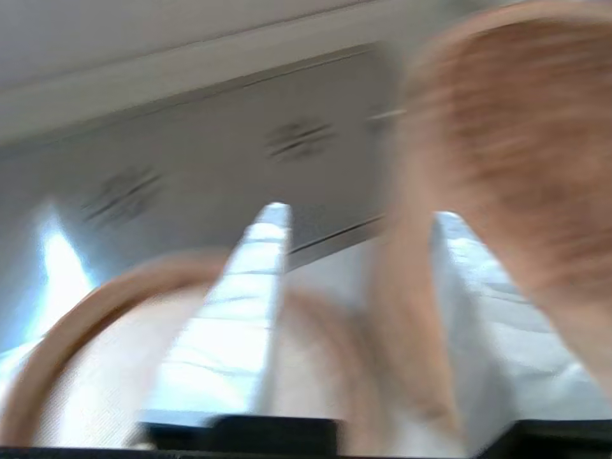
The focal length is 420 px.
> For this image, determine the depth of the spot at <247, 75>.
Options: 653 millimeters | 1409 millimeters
653 millimeters
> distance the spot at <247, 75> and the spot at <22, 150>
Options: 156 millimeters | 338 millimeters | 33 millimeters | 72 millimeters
338 millimeters
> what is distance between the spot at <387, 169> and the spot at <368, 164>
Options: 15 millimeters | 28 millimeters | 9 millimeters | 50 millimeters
28 millimeters
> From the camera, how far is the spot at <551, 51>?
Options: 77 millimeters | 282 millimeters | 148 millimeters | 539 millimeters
282 millimeters
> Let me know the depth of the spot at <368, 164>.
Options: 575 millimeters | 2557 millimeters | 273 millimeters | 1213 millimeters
575 millimeters
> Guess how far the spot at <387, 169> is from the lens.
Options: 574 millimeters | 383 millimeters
574 millimeters
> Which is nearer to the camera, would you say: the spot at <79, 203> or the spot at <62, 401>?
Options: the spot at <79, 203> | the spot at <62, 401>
the spot at <62, 401>
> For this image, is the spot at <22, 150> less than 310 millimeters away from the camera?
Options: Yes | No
No
